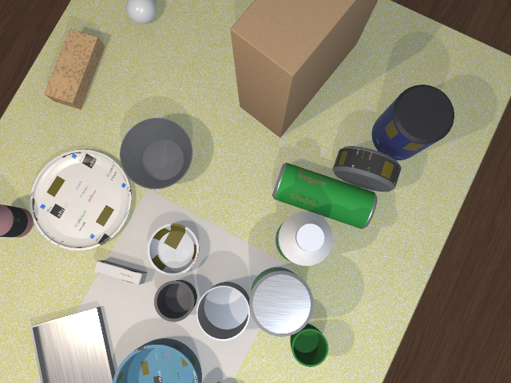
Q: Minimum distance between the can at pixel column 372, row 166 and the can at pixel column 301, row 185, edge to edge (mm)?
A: 5
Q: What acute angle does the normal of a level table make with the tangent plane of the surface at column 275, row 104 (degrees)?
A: 0
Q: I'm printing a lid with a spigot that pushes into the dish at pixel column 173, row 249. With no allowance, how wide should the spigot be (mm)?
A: 64
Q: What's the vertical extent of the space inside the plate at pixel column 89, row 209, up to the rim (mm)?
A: 8
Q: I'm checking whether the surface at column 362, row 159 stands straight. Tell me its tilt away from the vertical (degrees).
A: 69
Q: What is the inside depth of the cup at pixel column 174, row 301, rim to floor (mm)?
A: 41
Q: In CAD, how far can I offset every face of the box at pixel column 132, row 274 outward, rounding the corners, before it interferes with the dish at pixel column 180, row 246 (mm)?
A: 16
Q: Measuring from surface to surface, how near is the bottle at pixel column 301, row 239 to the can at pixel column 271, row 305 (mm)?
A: 11
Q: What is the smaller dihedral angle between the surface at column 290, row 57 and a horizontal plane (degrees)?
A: 0
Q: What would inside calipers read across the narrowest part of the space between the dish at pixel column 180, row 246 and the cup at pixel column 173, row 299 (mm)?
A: 6
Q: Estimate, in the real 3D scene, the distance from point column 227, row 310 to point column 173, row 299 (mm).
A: 75
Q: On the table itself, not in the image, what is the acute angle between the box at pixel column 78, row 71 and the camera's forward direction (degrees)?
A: 20
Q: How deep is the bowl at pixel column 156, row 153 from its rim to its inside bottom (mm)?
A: 44
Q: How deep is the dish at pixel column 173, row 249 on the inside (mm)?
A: 19
